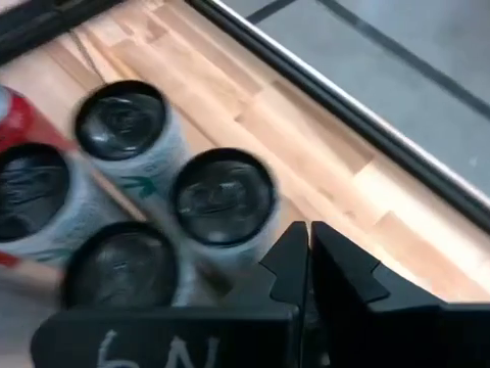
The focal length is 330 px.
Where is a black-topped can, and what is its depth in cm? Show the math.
Location: (129, 271)
Edge pixels: (68, 265), (192, 264)
Apparent size = sqrt((192 - 68)^2 + (265 - 264)^2) = 124 px
Actual size: about 5.5 cm
Depth = focal length * actual size / apparent size = 330 * 5.5 / 124 = 14.6 cm
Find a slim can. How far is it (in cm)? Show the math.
Location: (127, 126)
Edge pixels: (115, 184), (178, 120)
Apparent size = sqrt((178 - 115)^2 + (184 - 120)^2) = 90 px
Actual size: about 5.1 cm
Depth = focal length * actual size / apparent size = 330 * 5.1 / 90 = 18.7 cm
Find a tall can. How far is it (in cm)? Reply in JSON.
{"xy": [38, 205], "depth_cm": 15.9}
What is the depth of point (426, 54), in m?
1.700
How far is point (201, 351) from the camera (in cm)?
3.7
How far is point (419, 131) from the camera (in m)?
1.494
